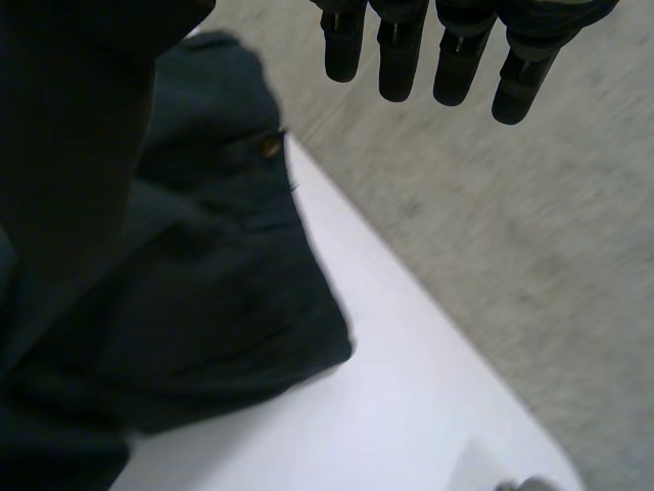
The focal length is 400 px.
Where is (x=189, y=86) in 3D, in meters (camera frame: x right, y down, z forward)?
(-0.088, -0.102, 0.263)

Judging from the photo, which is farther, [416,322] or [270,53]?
[270,53]

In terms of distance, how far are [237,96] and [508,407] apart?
53.5 centimetres

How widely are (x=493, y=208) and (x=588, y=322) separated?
0.196m

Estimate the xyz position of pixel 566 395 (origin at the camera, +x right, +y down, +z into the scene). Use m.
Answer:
(0.342, 0.215, 0.561)

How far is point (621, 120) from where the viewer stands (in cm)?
47.5

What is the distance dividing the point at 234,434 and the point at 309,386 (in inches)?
3.30

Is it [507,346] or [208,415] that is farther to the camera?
[507,346]

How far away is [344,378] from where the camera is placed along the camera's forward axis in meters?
0.356

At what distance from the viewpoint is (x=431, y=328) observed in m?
0.549

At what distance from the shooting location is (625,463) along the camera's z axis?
543 mm

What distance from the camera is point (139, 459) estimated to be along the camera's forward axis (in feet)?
0.671

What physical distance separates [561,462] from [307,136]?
619 mm

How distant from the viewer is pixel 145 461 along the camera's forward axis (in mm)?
205

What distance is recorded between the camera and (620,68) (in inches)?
18.31

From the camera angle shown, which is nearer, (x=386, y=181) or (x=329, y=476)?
(x=329, y=476)

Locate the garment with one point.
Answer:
(203,298)

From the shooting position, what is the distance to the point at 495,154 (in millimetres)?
550
